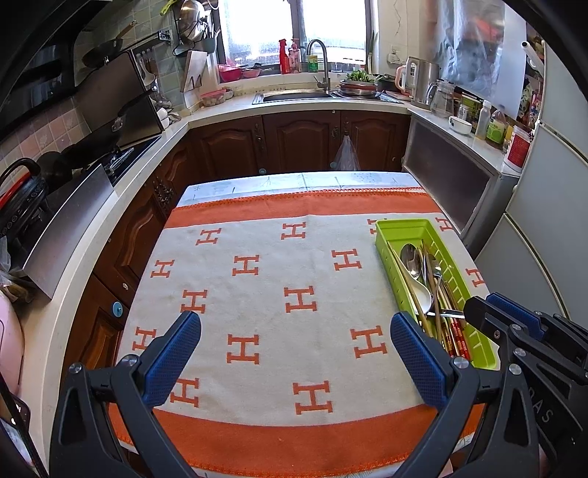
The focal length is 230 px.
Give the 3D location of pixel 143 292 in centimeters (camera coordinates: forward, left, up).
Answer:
(35.4, 28.2, -7.9)

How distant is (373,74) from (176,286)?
157.6 centimetres

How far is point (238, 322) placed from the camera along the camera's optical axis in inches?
12.38

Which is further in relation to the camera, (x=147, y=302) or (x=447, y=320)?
(x=147, y=302)

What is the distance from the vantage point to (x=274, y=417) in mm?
220

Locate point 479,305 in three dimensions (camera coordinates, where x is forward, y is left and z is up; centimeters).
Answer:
(10.7, -12.2, -3.7)

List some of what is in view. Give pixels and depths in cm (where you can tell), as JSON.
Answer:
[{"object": "stove", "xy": [121, 162], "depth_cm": 59.3}, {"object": "kettle", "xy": [412, 74], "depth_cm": 82.7}, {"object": "sink", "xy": [298, 96]}]

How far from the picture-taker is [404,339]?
3.65 inches

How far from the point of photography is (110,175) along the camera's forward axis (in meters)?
0.495

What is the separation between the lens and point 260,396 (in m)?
0.240

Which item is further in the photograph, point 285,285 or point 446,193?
point 446,193

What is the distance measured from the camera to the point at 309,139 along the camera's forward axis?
3.252 feet

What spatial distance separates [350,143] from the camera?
1002 mm

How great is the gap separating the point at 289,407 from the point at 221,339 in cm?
13.5

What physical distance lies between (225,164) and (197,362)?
0.977m

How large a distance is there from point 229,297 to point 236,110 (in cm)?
86.8

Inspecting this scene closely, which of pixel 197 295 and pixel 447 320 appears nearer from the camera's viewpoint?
pixel 447 320

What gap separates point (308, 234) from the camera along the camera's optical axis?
429 millimetres
